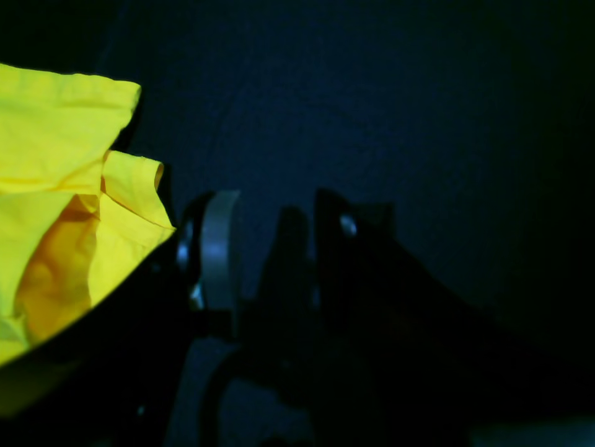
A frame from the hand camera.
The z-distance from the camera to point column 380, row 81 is 0.191 m.
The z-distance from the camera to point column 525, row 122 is 0.189 m.
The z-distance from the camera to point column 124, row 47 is 0.201 m.
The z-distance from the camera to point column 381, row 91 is 0.190 m.
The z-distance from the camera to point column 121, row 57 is 0.201 m.
